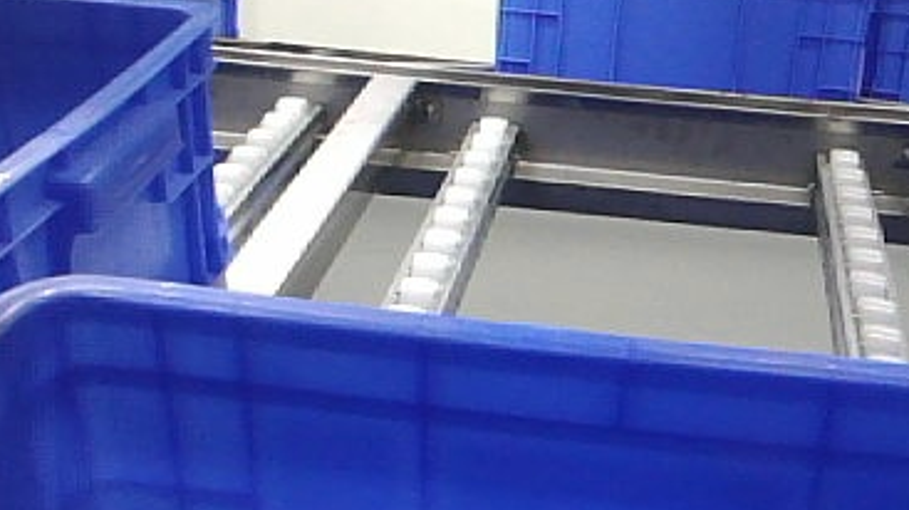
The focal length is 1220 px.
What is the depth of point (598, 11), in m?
1.433
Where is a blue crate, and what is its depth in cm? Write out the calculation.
Position in the image: (595, 13)
Opposite edges: (501, 5), (866, 33)
Apparent size = sqrt((866 - 501)^2 + (33 - 5)^2) = 366 px
Real size: about 42.6 cm
Depth = focal length * real size / apparent size = 1220 * 42.6 / 366 = 142.0 cm
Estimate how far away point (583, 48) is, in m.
1.445
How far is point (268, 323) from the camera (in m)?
0.418
